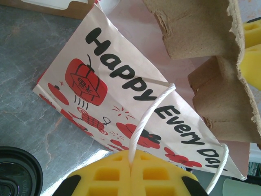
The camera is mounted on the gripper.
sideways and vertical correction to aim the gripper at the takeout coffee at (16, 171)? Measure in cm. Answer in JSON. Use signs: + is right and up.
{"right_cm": -12.4, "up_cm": -7.5}
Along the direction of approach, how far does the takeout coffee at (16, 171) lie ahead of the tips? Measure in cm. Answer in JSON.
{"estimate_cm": 5.0}
